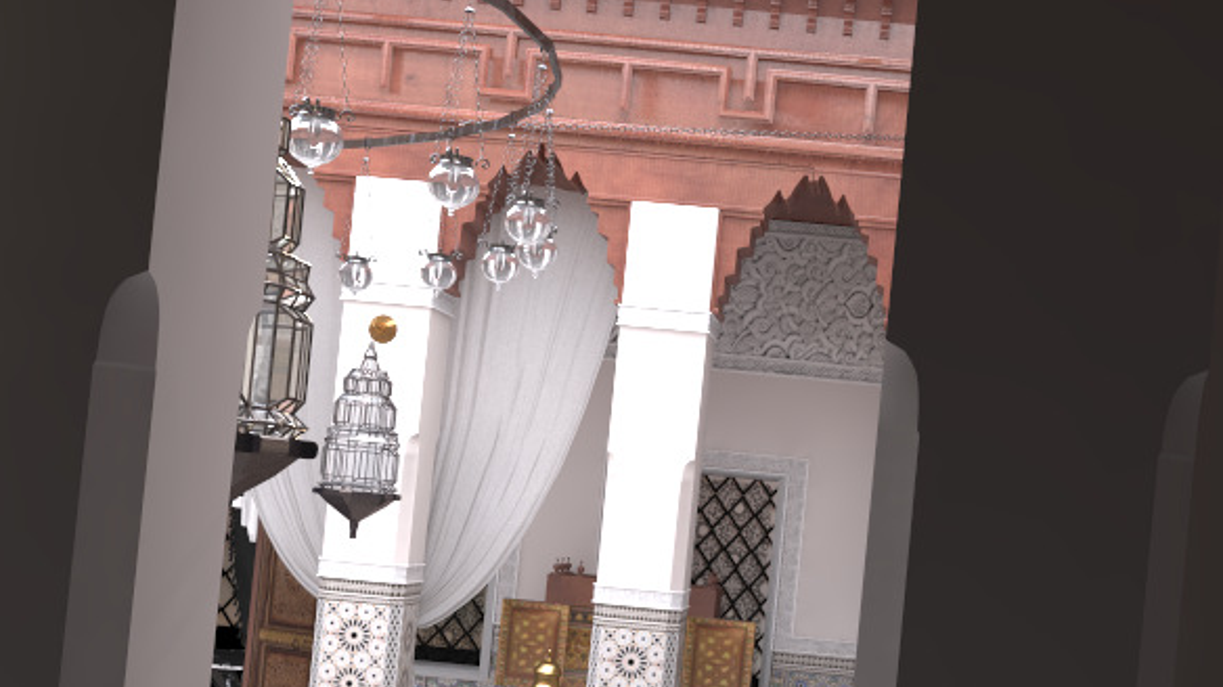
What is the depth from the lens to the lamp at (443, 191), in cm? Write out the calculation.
Opposite edges: (453, 143), (433, 291)
Physical span parallel to the image plane ≈ 33.1 cm
Span in pixels = √((453 - 433)² + (291 - 143)²) = 149 px
Focal length ≈ 1860 px
Distance = focal length · physical span / span in pixels = 1860 · 33.1 / 149 = 413.2 cm
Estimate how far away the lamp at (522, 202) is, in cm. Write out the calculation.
Opposite edges: (542, 57), (542, 271)
Physical span parallel to the image plane ≈ 36.7 cm
Span in pixels = 271 - 57 = 214 px
Distance = focal length · physical span / span in pixels = 1860 · 36.7 / 214 = 319.0 cm
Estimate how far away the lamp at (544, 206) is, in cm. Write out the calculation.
Opposite edges: (544, 106), (544, 272)
Physical span parallel to the image plane ≈ 31.9 cm
Span in pixels = 272 - 106 = 166 px
Distance = focal length · physical span / span in pixels = 1860 · 31.9 / 166 = 357.4 cm
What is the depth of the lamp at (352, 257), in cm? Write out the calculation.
Opposite edges: (368, 147), (360, 294)
Physical span parallel to the image plane ≈ 34.2 cm
Span in pixels = √((368 - 360)² + (294 - 147)²) = 147 px
Distance = focal length · physical span / span in pixels = 1860 · 34.2 / 147 = 432.7 cm
